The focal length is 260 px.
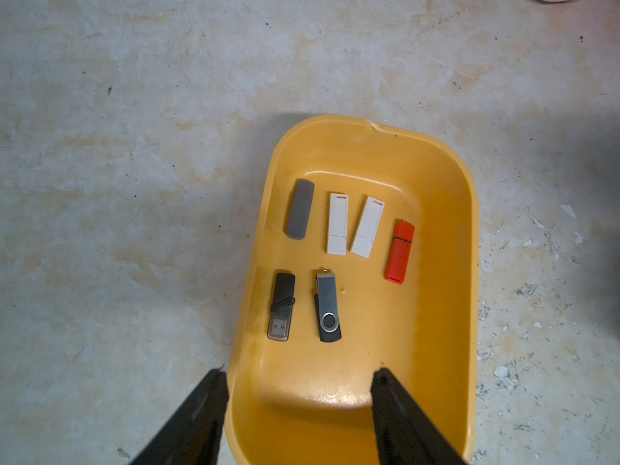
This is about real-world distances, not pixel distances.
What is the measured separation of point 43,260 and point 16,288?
28 mm

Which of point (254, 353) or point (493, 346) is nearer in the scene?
point (254, 353)

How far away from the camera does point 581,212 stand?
0.29m

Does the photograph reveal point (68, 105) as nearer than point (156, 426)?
No

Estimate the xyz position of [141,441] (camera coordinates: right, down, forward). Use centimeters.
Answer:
(-13.5, 15.6, 20.4)

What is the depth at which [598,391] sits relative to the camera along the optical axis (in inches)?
9.73

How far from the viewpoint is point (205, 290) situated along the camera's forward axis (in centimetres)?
23.2

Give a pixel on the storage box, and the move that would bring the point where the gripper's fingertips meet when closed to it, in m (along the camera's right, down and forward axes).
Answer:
(471,241), offset (0.123, -0.044, 0.103)

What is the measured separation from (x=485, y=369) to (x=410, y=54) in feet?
1.07

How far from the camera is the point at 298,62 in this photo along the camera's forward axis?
0.963ft

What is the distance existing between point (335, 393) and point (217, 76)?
1.038 ft

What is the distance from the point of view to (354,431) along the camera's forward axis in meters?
0.21

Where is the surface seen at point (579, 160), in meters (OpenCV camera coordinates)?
(0.304, -0.076, 0.300)

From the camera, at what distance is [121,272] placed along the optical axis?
0.751ft

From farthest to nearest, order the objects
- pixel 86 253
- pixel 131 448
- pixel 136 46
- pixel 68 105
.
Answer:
1. pixel 136 46
2. pixel 68 105
3. pixel 86 253
4. pixel 131 448

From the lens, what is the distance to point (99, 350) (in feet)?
0.70

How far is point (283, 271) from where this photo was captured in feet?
0.79
